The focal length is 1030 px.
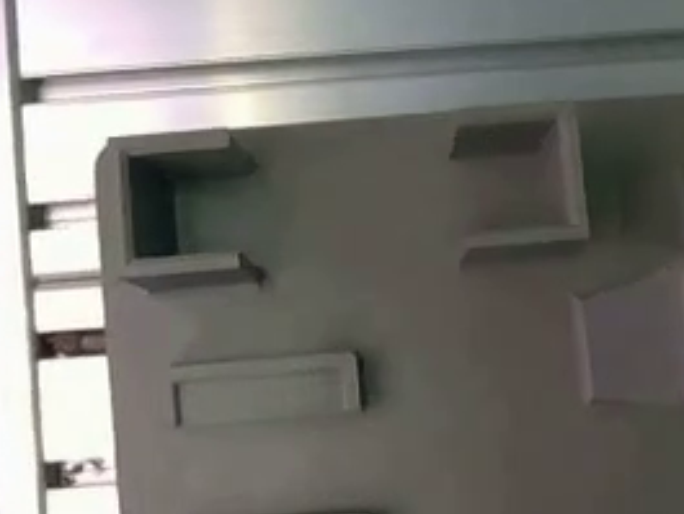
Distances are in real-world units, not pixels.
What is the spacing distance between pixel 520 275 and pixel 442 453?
58 mm

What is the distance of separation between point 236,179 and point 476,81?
8.0cm

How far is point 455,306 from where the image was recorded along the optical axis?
30.7 cm

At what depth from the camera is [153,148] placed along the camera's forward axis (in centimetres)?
28.0

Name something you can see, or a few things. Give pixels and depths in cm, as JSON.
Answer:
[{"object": "grey fixture", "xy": [445, 357], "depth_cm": 30.6}]

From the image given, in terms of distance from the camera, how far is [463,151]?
11.85 inches

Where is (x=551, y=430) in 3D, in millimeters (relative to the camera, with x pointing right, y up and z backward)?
(63, -52, -302)

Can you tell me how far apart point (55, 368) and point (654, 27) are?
0.704 feet

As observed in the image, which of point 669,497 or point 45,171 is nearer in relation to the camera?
point 669,497

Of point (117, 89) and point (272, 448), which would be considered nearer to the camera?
point (272, 448)

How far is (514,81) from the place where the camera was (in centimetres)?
32.2

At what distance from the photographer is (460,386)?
305 millimetres

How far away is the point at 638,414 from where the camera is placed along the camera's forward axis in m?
0.302

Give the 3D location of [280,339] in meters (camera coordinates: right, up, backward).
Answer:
(-0.018, -0.025, -0.309)

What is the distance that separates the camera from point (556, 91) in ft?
1.051

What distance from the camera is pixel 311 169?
315 millimetres

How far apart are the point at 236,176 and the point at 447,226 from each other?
0.216 feet
